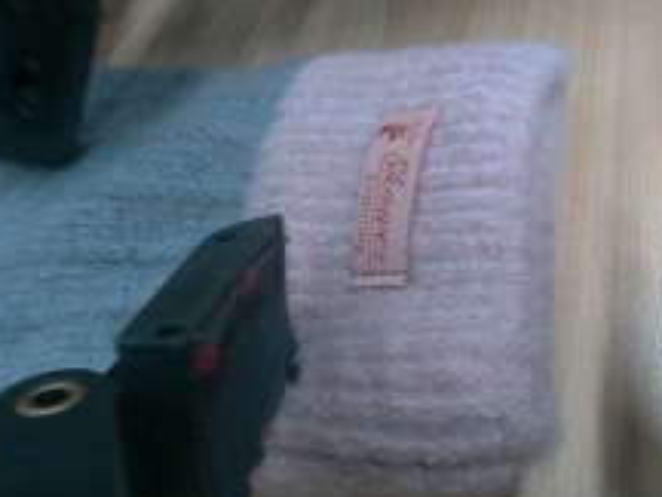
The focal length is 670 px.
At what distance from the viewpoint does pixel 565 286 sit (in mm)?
125

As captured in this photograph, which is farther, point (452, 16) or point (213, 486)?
point (452, 16)

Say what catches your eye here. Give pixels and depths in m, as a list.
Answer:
- small pink label (390,197): 0.120 m
- knitted fingerless glove (157,182): 0.147 m

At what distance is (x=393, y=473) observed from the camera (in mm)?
104

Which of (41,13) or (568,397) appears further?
(41,13)

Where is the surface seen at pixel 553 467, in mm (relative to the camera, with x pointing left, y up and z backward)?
(-38, -37, -109)

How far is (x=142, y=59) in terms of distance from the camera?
206 millimetres

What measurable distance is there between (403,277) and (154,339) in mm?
52

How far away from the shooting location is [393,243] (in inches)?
4.56

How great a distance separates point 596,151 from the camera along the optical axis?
0.140 metres

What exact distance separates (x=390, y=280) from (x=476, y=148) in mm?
29

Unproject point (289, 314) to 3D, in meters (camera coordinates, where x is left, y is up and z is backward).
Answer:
(0.006, -0.010, -0.105)

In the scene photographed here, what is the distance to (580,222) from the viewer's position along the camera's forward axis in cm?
13.2

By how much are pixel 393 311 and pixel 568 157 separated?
0.060m

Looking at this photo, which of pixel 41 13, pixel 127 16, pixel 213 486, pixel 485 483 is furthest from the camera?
pixel 127 16

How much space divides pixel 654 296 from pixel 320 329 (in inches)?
2.51

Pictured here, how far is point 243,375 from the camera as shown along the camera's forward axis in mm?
80

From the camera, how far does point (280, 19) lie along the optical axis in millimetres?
198
